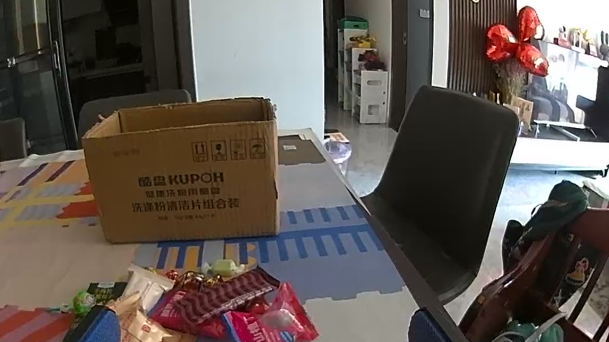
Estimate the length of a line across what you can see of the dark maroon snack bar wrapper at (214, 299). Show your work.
Actual size ≈ 9.2 cm
Edge pixels: (182, 314), (270, 275)
Apparent size = √((270 − 182)² + (314 − 275)²) = 96 px
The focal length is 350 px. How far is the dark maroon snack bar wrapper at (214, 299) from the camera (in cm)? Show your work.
Depth = focal length × actual size / apparent size = 350 × 9.2 / 96 = 33.5 cm
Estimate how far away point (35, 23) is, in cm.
143.5
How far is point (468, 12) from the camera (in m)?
2.005
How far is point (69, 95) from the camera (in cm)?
163.8
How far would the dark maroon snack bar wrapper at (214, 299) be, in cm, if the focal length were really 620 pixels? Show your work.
Depth = focal length × actual size / apparent size = 620 × 9.2 / 96 = 59.4 cm
